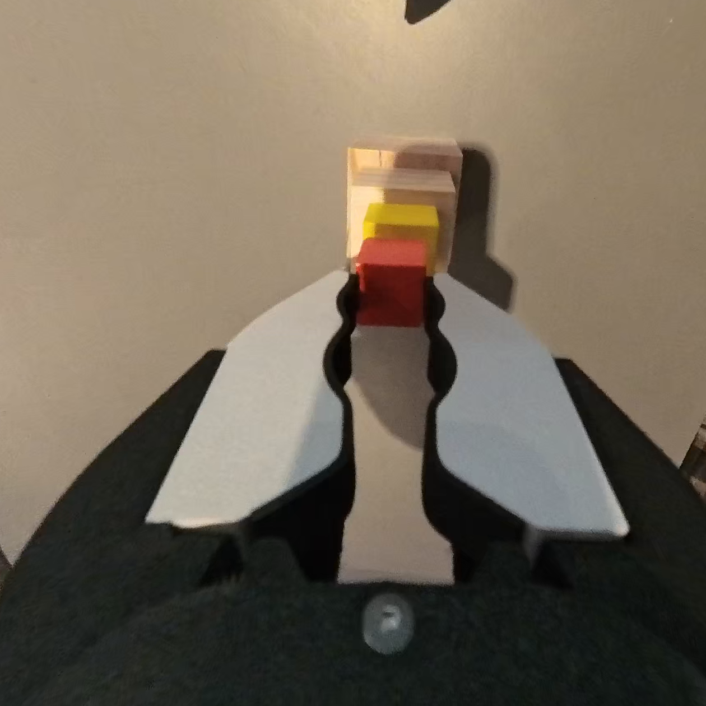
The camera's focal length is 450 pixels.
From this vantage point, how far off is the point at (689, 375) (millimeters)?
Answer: 284 millimeters
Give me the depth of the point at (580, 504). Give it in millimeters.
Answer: 65 millimeters
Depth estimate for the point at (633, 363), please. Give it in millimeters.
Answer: 285 millimeters
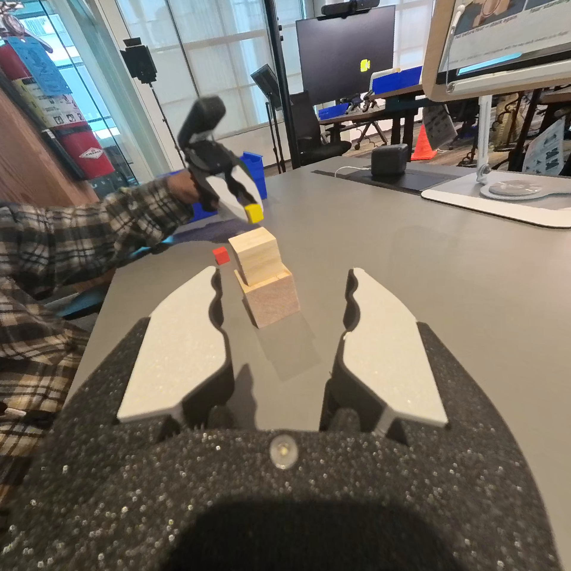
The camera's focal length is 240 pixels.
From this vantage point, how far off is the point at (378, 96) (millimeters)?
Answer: 1849 millimeters
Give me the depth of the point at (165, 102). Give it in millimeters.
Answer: 4157 millimeters
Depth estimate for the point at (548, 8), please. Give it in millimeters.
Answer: 261 millimeters
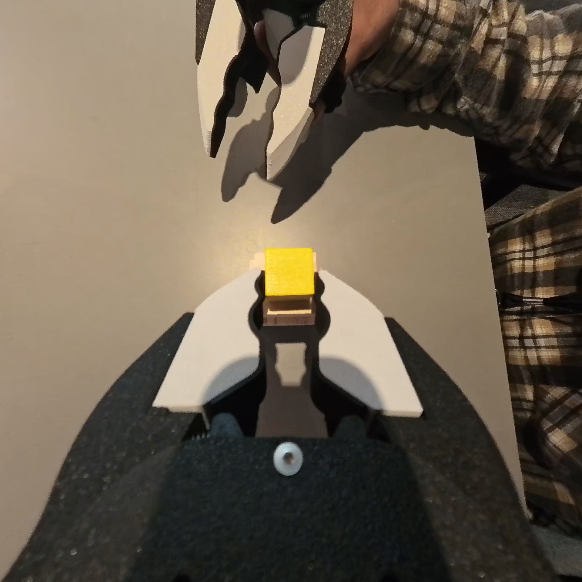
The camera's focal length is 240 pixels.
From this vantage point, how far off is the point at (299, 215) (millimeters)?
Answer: 251 millimeters
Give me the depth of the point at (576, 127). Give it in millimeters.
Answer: 258 millimeters
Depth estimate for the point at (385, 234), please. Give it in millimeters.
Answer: 254 millimeters
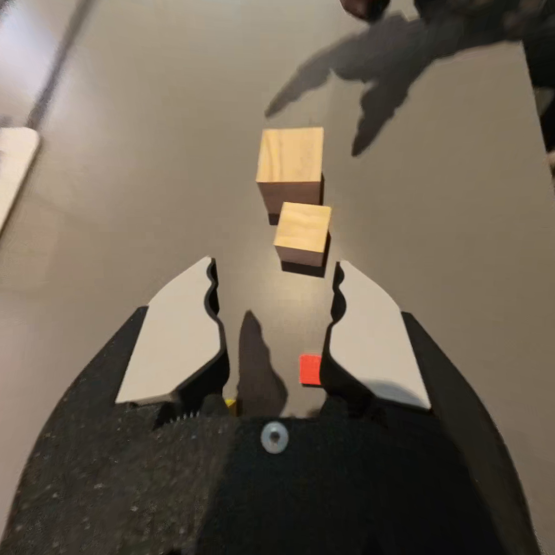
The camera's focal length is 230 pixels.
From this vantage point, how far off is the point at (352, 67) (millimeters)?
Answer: 265 millimeters
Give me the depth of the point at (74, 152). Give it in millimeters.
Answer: 294 millimeters
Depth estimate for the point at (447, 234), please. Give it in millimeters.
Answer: 203 millimeters
